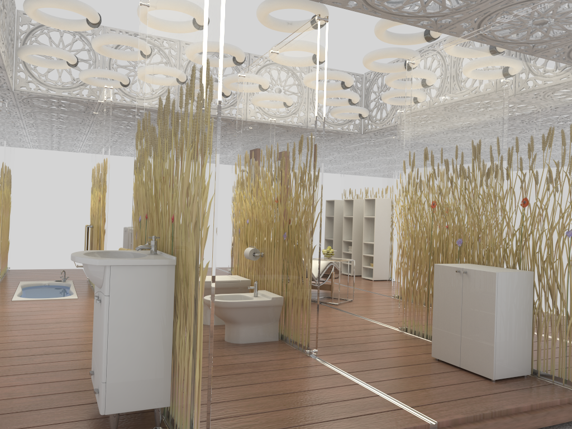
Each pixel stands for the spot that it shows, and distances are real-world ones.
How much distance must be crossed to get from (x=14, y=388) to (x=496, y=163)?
141 inches

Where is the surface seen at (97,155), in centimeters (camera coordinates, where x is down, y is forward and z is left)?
(-80, 673, 256)

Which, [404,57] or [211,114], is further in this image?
[404,57]

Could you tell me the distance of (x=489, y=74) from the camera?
3857 mm

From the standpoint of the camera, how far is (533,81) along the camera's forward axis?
349cm

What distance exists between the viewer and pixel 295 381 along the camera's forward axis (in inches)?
124

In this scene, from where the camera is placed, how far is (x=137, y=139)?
140 inches

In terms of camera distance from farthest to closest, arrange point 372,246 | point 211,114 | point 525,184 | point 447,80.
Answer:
point 372,246 > point 447,80 > point 525,184 > point 211,114

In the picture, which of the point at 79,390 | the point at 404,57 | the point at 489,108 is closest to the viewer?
the point at 79,390

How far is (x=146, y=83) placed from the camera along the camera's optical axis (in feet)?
10.8

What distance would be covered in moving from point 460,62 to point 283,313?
2.56 meters

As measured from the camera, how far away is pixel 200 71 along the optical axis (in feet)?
6.74

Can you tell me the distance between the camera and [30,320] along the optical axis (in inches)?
184

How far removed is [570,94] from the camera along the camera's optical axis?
324 cm

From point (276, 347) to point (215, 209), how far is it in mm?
2232

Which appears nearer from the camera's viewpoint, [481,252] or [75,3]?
[481,252]

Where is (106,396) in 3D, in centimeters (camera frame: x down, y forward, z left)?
(82, 222, 80)

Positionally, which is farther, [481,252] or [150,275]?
[481,252]

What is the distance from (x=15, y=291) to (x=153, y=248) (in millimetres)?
4751

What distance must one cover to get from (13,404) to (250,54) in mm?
7470

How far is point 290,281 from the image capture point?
13.3 feet

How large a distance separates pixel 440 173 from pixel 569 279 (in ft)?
4.70

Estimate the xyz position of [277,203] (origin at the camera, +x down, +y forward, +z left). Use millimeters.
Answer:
(-95, 4338, 71)
